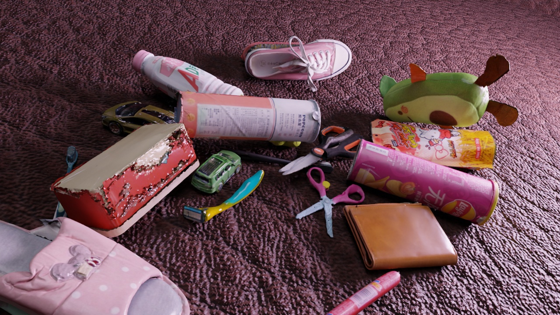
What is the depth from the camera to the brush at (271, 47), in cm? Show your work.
Edge pixels: (240, 57), (298, 42)
Physical size across the line of sight ≈ 13.5 cm
Size in the image = √((298 - 240)² + (57 - 42)²) = 60 px
Focal length ≈ 400 px
Distance from the camera = focal length × physical size / size in the image = 400 × 13.5 / 60 = 90.0 cm
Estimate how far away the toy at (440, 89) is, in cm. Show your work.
Edge pixels: (380, 82), (509, 69)
Physical size across the line of sight ≈ 24.6 cm
Size in the image = √((509 - 380)² + (82 - 69)²) = 130 px
Distance from the camera = focal length × physical size / size in the image = 400 × 24.6 / 130 = 75.7 cm
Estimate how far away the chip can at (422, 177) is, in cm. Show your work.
Edge pixels: (353, 157), (495, 205)
Physical size across the line of sight ≈ 23.2 cm
Size in the image = √((495 - 353)² + (205 - 157)²) = 150 px
Distance from the camera = focal length × physical size / size in the image = 400 × 23.2 / 150 = 61.9 cm
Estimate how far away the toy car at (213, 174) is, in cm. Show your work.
Edge pixels: (197, 189), (235, 152)
Physical size across the line of sight ≈ 7.6 cm
Size in the image = √((235 - 197)² + (189 - 152)²) = 53 px
Distance from the camera = focal length × physical size / size in the image = 400 × 7.6 / 53 = 57.4 cm
